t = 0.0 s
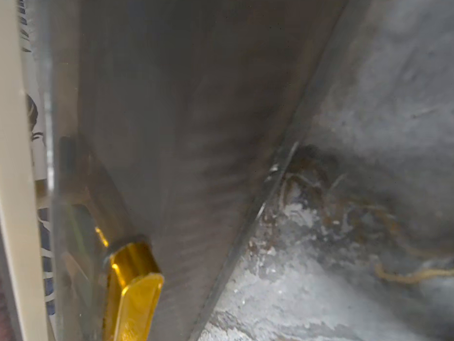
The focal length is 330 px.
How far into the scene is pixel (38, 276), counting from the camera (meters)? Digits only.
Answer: 0.078
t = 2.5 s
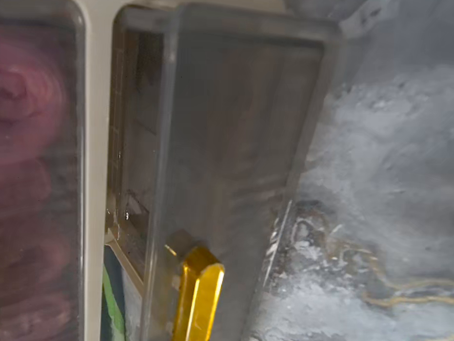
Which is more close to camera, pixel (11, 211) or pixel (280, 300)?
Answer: pixel (11, 211)
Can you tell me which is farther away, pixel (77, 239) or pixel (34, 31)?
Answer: pixel (77, 239)
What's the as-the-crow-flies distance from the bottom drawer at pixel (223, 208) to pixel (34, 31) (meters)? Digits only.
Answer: 0.076
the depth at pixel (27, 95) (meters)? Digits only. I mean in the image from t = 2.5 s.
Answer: 0.088
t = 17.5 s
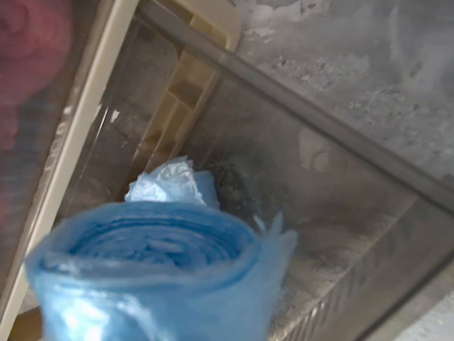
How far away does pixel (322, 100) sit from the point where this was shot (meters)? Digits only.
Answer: 0.162
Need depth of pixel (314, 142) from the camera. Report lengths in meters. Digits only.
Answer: 0.163
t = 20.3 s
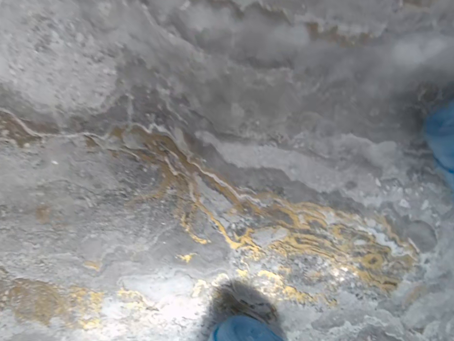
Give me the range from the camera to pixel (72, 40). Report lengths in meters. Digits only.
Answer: 0.156
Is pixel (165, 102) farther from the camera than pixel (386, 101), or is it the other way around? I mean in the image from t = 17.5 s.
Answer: pixel (165, 102)
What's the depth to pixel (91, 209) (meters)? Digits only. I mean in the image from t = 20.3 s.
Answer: 0.165
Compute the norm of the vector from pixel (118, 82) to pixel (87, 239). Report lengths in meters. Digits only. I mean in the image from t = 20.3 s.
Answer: 0.079
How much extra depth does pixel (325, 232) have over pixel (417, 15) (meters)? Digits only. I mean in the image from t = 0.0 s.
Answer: 0.023
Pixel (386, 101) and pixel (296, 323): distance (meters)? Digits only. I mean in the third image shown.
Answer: 0.102
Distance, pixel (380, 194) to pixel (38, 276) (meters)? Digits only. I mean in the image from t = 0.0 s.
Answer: 0.092
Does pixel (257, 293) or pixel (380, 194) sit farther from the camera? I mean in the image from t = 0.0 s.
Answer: pixel (257, 293)
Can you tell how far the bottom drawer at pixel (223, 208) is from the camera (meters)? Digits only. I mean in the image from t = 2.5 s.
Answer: 0.116
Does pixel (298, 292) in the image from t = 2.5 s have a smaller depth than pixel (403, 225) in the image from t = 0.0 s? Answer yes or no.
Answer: no
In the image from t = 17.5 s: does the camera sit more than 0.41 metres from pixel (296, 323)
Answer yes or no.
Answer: no
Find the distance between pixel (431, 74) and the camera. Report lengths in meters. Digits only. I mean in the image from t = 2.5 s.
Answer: 0.115
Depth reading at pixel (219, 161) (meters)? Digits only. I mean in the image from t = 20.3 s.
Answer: 0.163
